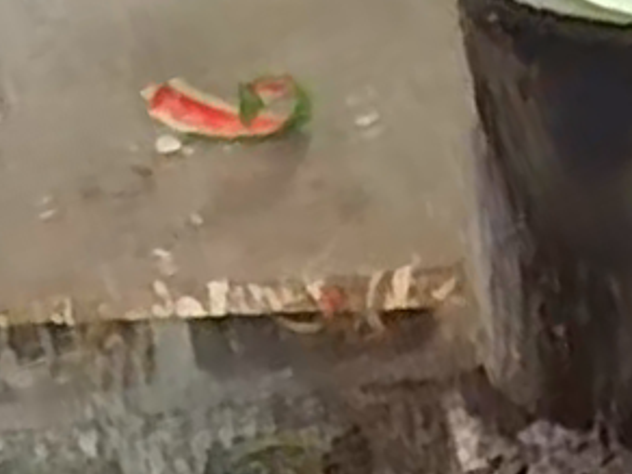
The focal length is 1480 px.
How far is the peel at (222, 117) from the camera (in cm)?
76.6
